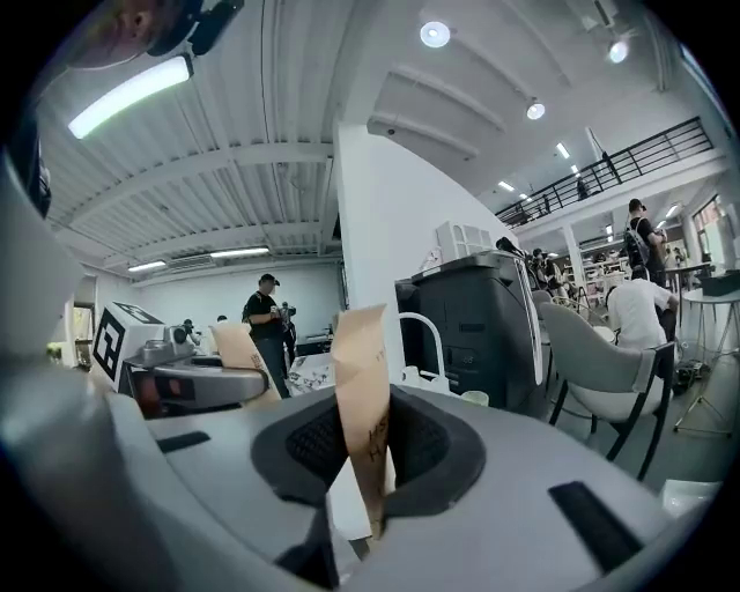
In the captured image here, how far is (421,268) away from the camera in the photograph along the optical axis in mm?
945

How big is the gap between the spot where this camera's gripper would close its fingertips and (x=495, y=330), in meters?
0.773

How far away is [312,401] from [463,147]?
22.434 ft

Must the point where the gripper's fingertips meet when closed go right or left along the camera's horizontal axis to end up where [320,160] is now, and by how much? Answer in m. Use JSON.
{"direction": "left", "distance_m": 0.518}

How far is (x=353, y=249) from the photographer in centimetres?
94.1

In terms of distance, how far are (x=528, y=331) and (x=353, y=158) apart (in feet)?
4.892

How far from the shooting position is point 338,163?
1057mm

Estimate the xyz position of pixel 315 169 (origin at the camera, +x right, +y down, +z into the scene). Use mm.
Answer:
(-703, -1560, 1792)

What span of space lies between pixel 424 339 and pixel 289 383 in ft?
3.035

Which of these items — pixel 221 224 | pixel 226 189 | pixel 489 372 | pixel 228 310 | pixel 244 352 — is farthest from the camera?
pixel 228 310

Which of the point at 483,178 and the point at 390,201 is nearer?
the point at 390,201

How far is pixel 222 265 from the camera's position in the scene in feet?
11.255

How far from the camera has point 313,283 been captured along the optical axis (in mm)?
4020

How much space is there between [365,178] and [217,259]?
4320 millimetres

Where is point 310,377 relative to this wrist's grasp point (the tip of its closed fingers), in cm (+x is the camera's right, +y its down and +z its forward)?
(-40.9, 48.2, 96.4)

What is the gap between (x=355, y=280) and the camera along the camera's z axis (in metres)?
0.928

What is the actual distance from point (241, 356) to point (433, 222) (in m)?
2.677

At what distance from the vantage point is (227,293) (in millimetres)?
3382

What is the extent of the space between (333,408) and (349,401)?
11mm

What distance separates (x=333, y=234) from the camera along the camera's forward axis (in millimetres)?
3363

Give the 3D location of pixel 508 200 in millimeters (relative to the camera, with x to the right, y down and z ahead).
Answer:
(4656, -3339, 4674)

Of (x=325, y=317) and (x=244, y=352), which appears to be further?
(x=325, y=317)

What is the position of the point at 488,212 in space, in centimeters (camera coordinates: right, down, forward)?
(233.8, -172.8, 295.6)

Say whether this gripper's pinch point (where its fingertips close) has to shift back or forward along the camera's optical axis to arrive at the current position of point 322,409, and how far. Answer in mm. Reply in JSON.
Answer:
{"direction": "back", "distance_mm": 34}

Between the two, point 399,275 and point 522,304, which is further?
point 399,275

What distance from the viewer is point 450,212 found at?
2.502m

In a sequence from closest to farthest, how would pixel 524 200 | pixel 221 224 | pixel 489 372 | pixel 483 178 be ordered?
pixel 489 372 → pixel 221 224 → pixel 524 200 → pixel 483 178
